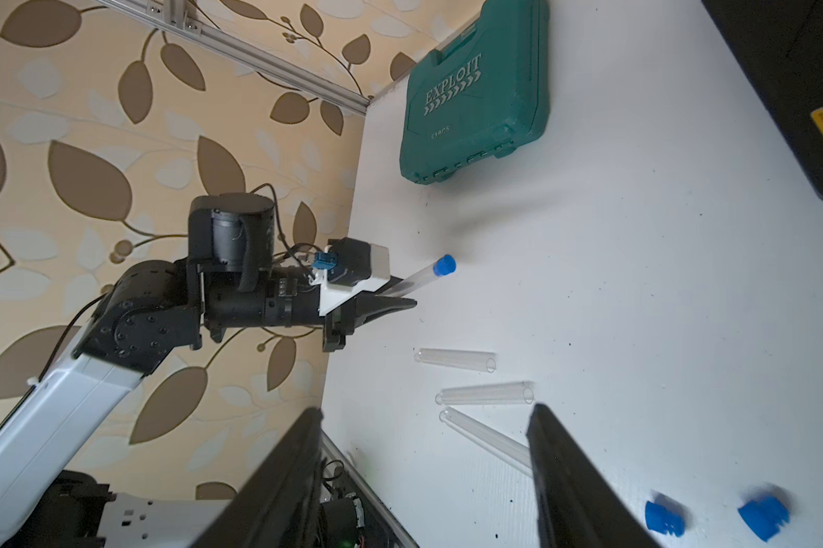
### How far must the end effector travel sideways and vertically to aim directly at the blue stopper at (x=665, y=520) in m?
right: 0.170 m, down: 0.190 m

### Where does the test tube at (x=466, y=359) sit, left or right, with respect to the gripper?
right

### Quick check: fingertips to the blue stopper at (x=665, y=520), along the approach axis, how far in m?
about 0.072 m

### Along the line the hand is pointing, how far ahead of the fingertips does the test tube at (x=466, y=359) lie in m?
about 0.256 m

